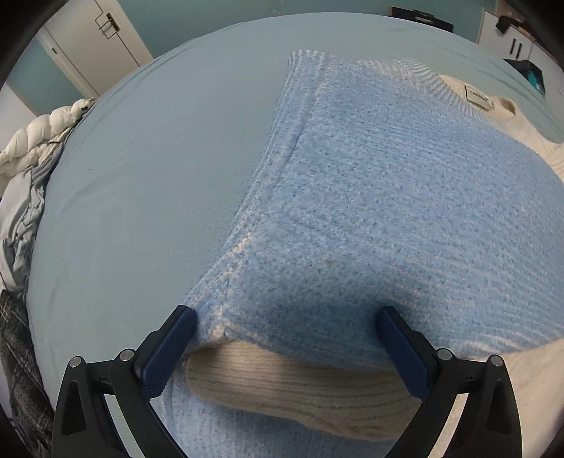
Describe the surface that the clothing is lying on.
The clothing is on a broad, flat surface covered in smooth, pale blue-grey fabric.
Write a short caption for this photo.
Gripper over folded knit garments
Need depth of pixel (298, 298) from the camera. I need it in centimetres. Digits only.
10.7
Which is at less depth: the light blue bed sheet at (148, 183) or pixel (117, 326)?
pixel (117, 326)
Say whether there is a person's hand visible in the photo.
No, none is visible.
